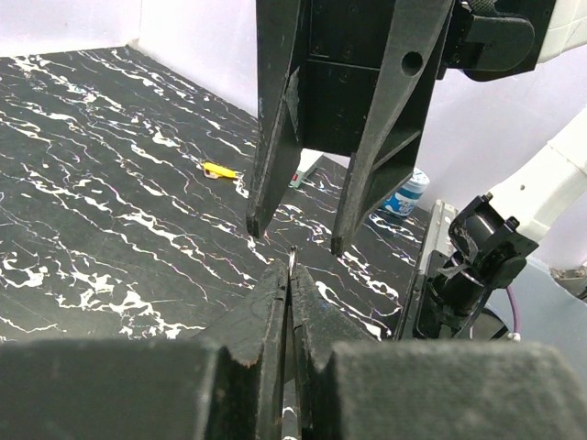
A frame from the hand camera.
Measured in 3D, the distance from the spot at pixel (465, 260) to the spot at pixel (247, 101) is 52.9 cm.
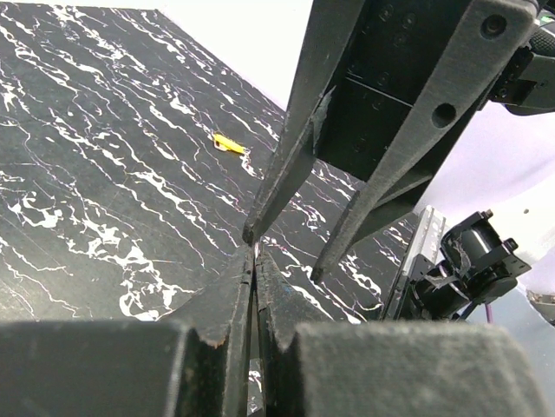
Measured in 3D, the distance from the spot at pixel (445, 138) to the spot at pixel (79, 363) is 16.9 cm.
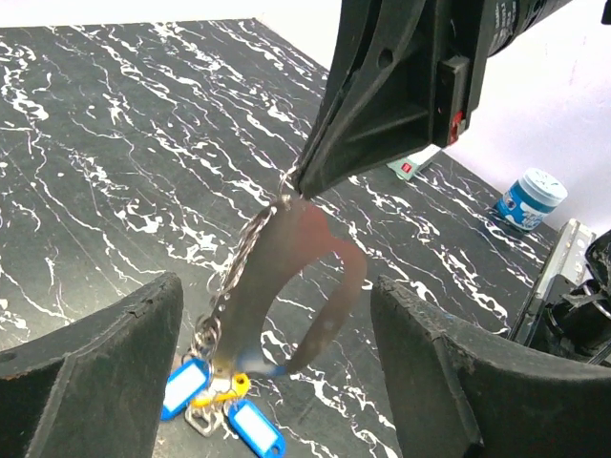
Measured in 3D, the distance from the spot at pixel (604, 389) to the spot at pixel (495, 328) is 45.8 cm.
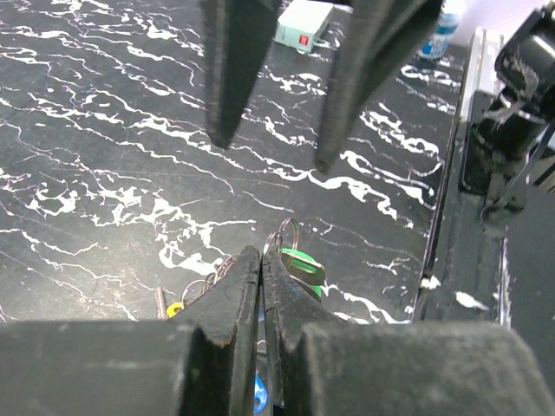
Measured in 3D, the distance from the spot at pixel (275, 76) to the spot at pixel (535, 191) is 33.6 cm.
